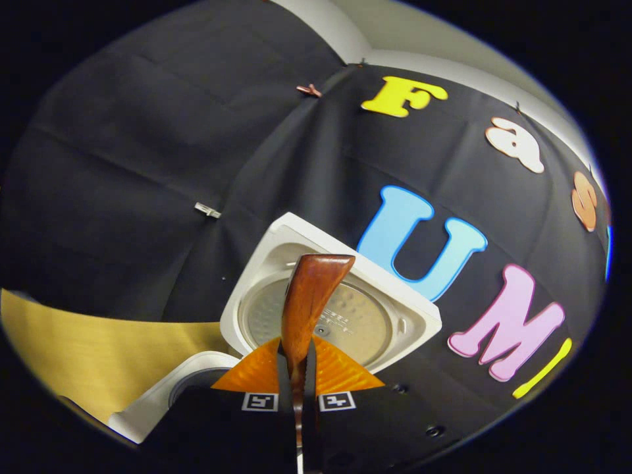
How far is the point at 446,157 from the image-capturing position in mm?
552

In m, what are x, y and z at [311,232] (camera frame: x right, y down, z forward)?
(-0.004, -0.005, 0.199)

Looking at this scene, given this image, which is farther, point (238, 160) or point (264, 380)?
point (238, 160)

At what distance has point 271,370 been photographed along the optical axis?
8.6cm

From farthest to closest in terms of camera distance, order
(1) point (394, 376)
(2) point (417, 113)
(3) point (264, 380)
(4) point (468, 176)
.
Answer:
(2) point (417, 113) > (4) point (468, 176) > (1) point (394, 376) > (3) point (264, 380)

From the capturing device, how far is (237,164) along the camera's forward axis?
30.68 inches

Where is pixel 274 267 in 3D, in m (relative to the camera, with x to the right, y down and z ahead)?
(-0.042, 0.035, 0.210)

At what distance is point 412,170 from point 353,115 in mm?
330

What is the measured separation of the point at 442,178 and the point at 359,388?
672mm

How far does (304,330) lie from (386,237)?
0.507m

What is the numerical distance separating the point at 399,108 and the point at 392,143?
208mm

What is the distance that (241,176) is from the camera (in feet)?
2.425

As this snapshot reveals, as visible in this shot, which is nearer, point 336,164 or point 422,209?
point 422,209

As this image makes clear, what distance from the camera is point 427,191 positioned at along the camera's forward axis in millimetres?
562

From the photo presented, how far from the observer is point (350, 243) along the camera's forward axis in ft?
1.985

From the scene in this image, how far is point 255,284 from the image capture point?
0.715ft

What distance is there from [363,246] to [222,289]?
0.523m

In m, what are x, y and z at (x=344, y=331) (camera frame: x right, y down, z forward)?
(0.036, 0.124, 0.223)

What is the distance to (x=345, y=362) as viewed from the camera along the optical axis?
96 mm

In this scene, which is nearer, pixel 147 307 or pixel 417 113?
pixel 417 113

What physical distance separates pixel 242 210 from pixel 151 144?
486 mm

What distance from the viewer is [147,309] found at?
73.2cm

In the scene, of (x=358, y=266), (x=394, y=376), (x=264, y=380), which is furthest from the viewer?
(x=394, y=376)
